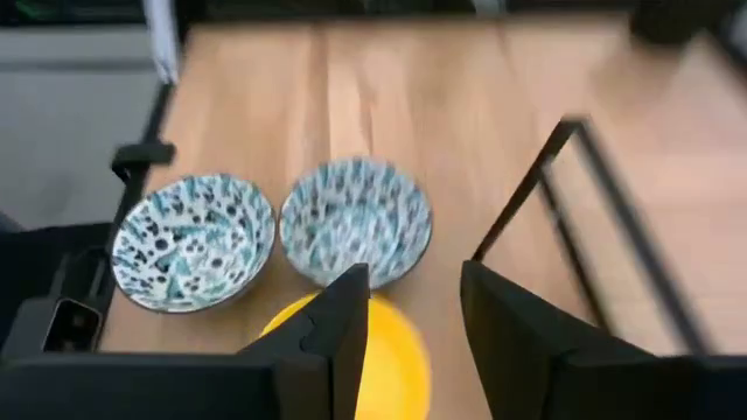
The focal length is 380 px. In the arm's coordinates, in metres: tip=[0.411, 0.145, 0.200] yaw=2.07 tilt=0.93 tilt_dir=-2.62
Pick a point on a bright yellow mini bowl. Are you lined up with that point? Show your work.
Bright yellow mini bowl: at (395, 380)
Where the gripper would land if lowered vertically: (398, 378)
Gap right in the image ~ -0.003 m
Gap up in the image ~ -0.001 m
Image right, in the arm's axes = (cos(yaw), sin(yaw)) = (cos(2.07), sin(2.07)) = (-0.479, 0.878)
Image up, in the arm's axes = (-sin(yaw), cos(yaw)) = (-0.878, -0.479)
Move = gap right * image right + gap up * image up = -0.003 * (-0.479, 0.878) + (-0.001) * (-0.878, -0.479) = (0.002, -0.002) m
New position = tip + move = (0.411, 0.145) + (0.002, -0.002) = (0.413, 0.143) m
Distance to move = sqrt(0.002**2 + (-0.002)**2) = 0.003 m
Lined up (within 0.02 m)? 0.003 < 0.02, so yes
